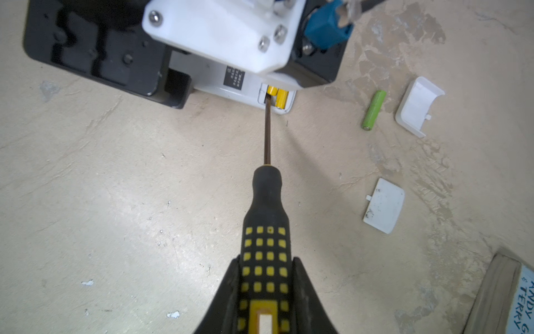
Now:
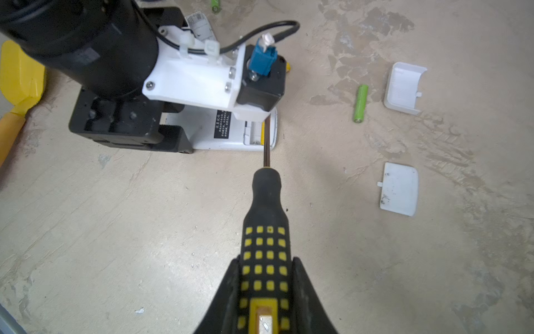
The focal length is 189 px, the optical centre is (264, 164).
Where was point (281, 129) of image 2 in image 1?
[286, 114]
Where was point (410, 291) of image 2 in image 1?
[367, 297]
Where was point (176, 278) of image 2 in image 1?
[138, 254]
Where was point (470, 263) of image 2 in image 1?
[420, 281]
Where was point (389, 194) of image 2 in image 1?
[374, 210]
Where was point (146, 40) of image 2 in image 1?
moved
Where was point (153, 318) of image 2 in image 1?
[105, 292]
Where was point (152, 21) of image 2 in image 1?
moved
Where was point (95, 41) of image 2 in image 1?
moved
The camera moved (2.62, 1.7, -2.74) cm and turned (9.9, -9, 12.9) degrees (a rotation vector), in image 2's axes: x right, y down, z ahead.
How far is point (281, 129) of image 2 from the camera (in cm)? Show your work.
Match in image 1: (286, 114)
Lens distortion: small
Corrected for the turn = (286, 114) rotated by (-9.9, 9, -12.9) degrees = (307, 140)
Shift in x = 307 − 281 = 26 px
Pixels from centre = 307 − 264 = 43 px
Depth = (focal length × move right − pixels from centre × move ahead) ÷ shift = (189 × 2.62 − 43 × (-2.74)) ÷ 26 = (495.18 − (-117.82)) ÷ 26 = 613 ÷ 26 = 23.6 cm
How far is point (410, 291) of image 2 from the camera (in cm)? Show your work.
Match in image 1: (367, 297)
Lens distortion: small, but non-square pixels can throw off triangulation
Depth by eye ≈ 18.2 cm
